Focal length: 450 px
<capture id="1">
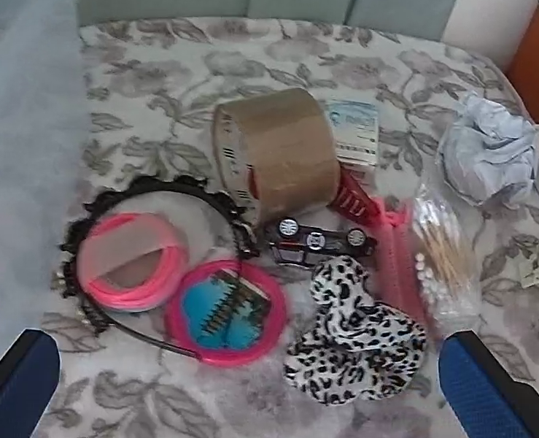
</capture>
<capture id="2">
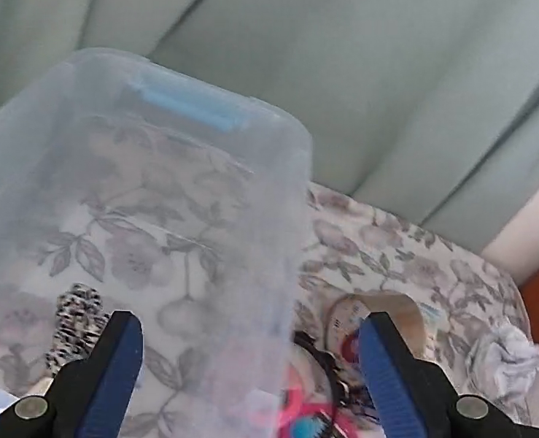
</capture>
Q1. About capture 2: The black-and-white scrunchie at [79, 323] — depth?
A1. around 299 mm

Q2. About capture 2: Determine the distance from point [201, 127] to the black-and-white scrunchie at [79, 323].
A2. around 190 mm

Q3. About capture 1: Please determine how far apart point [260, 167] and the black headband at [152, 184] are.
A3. around 102 mm

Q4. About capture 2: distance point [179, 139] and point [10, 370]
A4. around 242 mm

